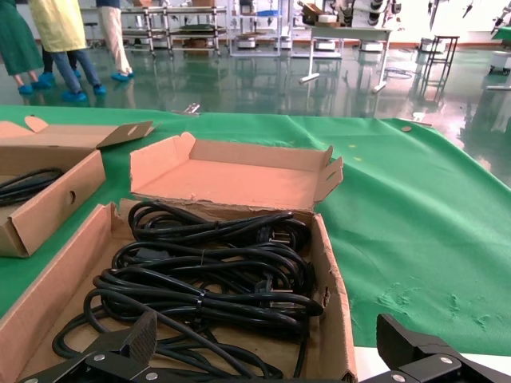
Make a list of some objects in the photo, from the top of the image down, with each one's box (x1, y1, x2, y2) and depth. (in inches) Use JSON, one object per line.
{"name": "metal shelf rack", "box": [227, 0, 284, 57], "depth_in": 183.8}
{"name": "brown cardboard box", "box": [300, 3, 340, 28], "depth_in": 115.3}
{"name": "metal shelf rack", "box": [121, 6, 226, 57], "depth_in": 191.6}
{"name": "white table", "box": [299, 27, 392, 93], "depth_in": 112.1}
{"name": "black stool", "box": [426, 35, 459, 77], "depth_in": 154.7}
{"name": "brown cardboard box", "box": [183, 38, 209, 56], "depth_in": 190.5}
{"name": "brown cardboard box", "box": [0, 116, 153, 257], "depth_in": 13.0}
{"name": "brown cardboard box", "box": [0, 133, 356, 383], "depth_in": 18.0}
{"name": "black power cable", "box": [0, 168, 63, 207], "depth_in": 16.7}
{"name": "black power cable", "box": [53, 202, 323, 382], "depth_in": 12.1}

